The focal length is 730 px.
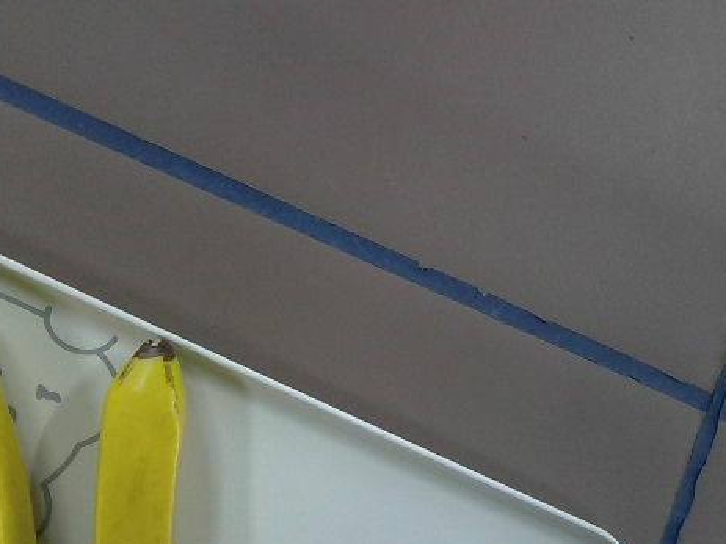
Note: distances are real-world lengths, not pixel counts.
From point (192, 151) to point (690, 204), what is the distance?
0.803 ft

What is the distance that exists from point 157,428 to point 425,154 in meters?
0.17

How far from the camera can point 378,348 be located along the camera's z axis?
1.086 feet

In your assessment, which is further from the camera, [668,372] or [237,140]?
[668,372]

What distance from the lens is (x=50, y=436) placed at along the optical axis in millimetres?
298

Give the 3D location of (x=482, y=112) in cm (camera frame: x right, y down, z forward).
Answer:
(5.7, -7.6, 35.0)

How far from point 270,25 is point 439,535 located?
24.3 cm

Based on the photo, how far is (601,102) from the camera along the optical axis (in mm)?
362

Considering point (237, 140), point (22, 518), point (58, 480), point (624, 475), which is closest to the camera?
point (22, 518)

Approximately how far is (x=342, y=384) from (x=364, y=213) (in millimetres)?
78

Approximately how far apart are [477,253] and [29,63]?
21.4cm

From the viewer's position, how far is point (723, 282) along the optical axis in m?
0.37

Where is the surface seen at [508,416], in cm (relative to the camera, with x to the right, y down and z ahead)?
(6.8, 6.8, 34.1)

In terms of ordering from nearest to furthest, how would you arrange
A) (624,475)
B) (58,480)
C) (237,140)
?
1. (58,480)
2. (237,140)
3. (624,475)

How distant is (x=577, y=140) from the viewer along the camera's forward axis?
0.36 metres

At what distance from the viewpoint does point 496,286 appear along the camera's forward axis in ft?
1.13

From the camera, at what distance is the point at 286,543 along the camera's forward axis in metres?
0.31

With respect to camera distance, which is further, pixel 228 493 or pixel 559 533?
pixel 559 533

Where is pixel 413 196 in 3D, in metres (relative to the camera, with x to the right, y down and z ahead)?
(0.023, -0.035, 0.340)

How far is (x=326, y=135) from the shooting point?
1.095 feet

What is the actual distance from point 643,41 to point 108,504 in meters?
0.33

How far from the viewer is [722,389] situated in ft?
1.20

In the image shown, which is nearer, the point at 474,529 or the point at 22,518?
the point at 22,518
